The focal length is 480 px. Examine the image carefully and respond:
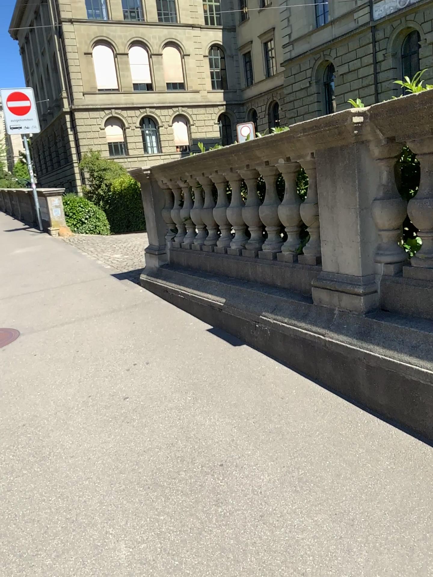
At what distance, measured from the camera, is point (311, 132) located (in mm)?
2713

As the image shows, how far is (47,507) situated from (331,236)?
1990 millimetres

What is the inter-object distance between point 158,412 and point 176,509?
818 millimetres

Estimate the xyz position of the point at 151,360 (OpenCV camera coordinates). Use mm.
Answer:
(-477, 532, 3486)

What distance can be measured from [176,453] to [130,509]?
403mm

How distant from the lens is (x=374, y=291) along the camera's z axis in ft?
8.54

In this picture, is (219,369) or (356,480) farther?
(219,369)

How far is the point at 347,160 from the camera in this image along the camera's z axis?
2607mm

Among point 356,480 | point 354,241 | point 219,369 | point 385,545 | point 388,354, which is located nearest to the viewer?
point 385,545

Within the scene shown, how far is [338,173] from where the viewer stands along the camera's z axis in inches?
105

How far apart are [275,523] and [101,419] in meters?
1.27

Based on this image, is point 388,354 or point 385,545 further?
point 388,354

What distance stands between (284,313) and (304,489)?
1.34 meters

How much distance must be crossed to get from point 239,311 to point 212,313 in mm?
517

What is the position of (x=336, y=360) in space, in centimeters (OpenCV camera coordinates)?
(67, 42, 274)

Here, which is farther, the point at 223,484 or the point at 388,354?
the point at 388,354

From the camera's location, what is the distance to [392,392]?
2.38m

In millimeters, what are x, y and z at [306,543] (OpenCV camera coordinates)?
(322, 924, 1742)

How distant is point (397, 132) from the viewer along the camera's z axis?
231cm

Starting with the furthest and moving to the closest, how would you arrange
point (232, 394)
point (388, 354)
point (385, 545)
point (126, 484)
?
point (232, 394), point (388, 354), point (126, 484), point (385, 545)

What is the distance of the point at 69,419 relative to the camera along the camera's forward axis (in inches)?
110

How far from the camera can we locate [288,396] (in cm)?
279

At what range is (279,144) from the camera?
302cm
